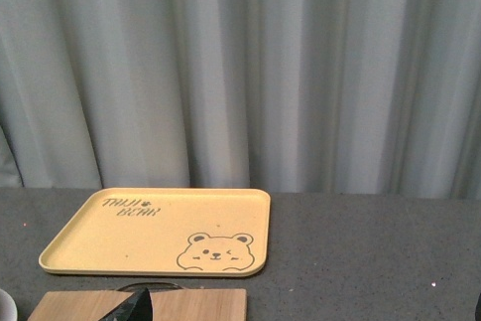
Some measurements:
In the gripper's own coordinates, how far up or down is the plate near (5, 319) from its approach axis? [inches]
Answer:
down: 9.5
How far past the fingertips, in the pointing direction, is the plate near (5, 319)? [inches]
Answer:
8.9
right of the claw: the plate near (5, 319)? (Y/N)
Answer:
N.
